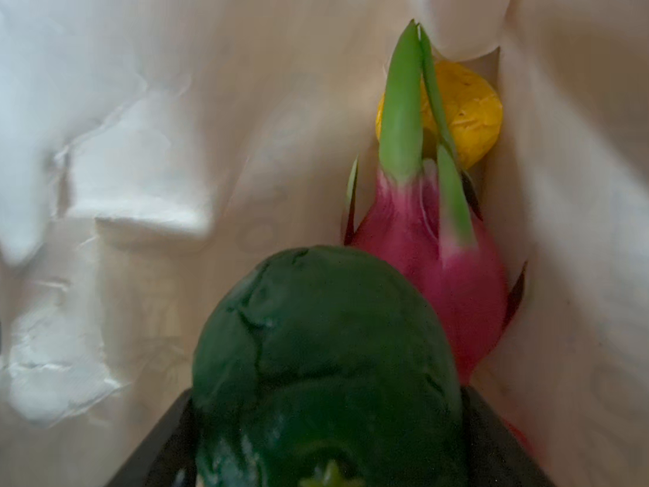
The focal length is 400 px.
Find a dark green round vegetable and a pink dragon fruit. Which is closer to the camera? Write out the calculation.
Dark green round vegetable: at (326, 395), depth ≈ 7.1 cm
Pink dragon fruit: at (420, 227), depth ≈ 18.1 cm
Compare the depths: 7.1 < 18.1
Answer: dark green round vegetable
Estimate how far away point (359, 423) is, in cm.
6.9
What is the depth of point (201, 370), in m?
0.085
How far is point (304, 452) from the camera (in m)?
0.069
